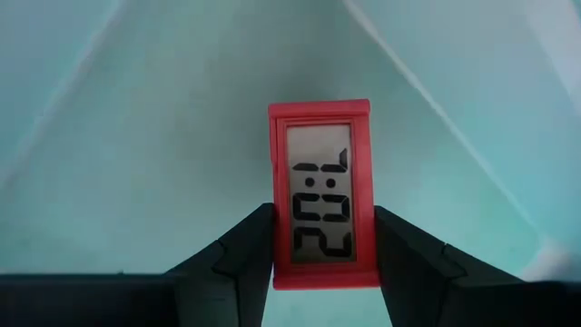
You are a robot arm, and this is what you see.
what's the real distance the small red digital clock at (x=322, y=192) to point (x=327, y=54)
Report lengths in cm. 5.1
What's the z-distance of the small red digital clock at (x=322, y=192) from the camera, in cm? 9.6
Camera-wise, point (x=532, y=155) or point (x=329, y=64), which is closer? point (x=329, y=64)
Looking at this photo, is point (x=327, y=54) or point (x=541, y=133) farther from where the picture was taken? point (x=541, y=133)
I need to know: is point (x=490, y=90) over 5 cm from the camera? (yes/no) yes
